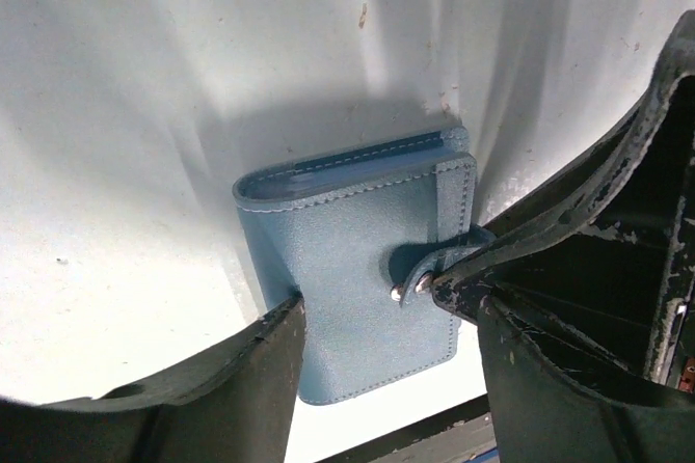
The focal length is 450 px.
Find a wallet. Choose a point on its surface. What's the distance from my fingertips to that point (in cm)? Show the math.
Where the fingertips would meet: at (389, 307), depth ≈ 14.9 cm
Wallet: at (355, 215), depth ≈ 14.0 cm
Forward = object depth − fingertip depth = 14.0 − 14.9 = -0.9 cm
Right of the fingertips ≈ -1.0 cm
Down from the fingertips ≈ -3.0 cm
Total distance = √(forward² + right² + down²) = √((-0.9)² + (-1.0)² + (-3.0)²) = 3.3 cm
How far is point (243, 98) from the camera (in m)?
0.12
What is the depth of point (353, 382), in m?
0.19
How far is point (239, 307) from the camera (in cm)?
16.3
